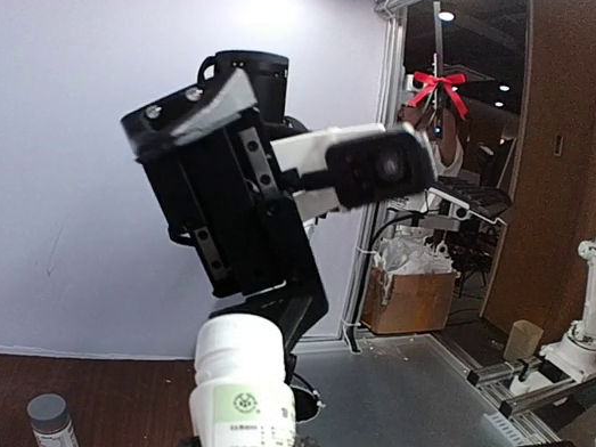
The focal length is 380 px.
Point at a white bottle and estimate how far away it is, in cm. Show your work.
Position in the image: (241, 400)
Endpoints: (191, 416), (293, 408)
Size in pixels = sqrt((293 - 191)^2 + (416 - 408)^2) = 102 px
True size ≈ 2.5 cm
Distance from the camera = focal length * true size / size in pixels = 380 * 2.5 / 102 = 9.3 cm
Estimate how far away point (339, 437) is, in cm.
54.9
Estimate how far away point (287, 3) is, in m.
0.600
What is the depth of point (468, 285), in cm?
335.1
